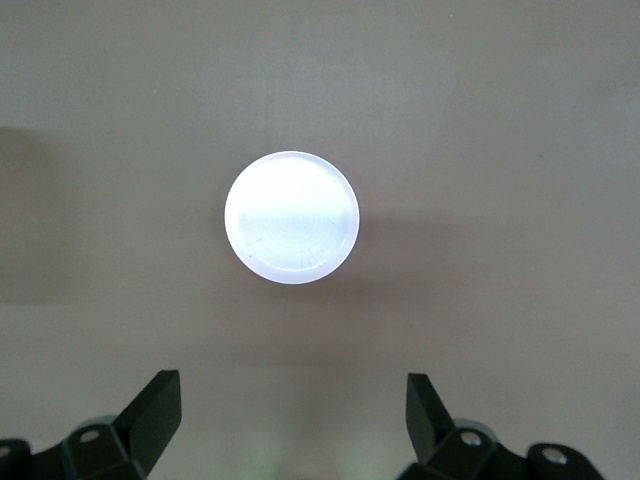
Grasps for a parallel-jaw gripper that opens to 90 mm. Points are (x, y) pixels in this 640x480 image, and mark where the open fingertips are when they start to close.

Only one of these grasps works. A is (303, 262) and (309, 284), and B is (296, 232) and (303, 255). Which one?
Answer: A

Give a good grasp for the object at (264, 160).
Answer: [[322, 241], [353, 261]]

